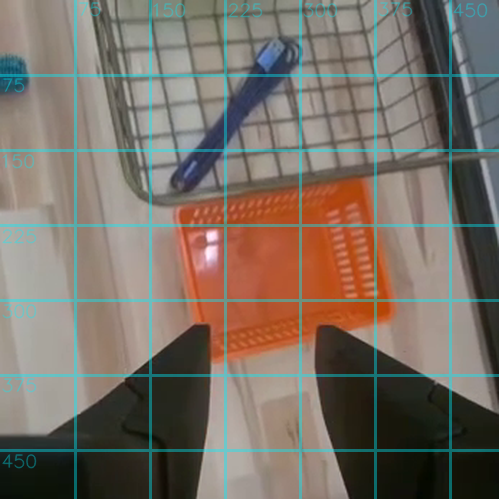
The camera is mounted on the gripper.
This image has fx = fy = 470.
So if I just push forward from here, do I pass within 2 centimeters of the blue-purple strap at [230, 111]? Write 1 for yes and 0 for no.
0

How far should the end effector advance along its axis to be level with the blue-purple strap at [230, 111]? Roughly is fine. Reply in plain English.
The forward offset of the blue-purple strap at [230, 111] from the gripper's fingertips along the gripper's axis is 32 centimeters.

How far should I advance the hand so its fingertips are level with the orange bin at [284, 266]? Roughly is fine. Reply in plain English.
In the pointing direction, the distance still to close between the jaws and the orange bin at [284, 266] is 27 centimeters.

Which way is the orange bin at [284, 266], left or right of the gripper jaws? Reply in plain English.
Compared with the jaws, the orange bin at [284, 266] is off to the right.

